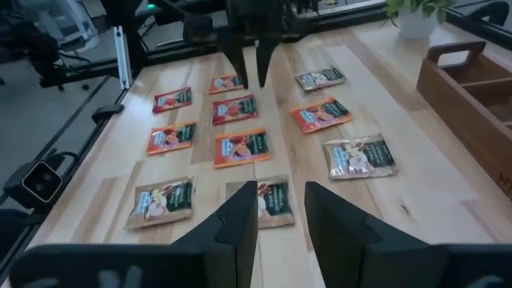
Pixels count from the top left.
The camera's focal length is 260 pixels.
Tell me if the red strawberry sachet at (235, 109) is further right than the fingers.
nope

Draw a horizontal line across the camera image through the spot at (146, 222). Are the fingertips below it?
nope

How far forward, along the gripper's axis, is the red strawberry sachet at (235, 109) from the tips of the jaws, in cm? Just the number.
34.1

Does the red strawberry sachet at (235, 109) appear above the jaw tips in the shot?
yep

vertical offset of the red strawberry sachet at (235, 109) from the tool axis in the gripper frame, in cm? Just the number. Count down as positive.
4.3

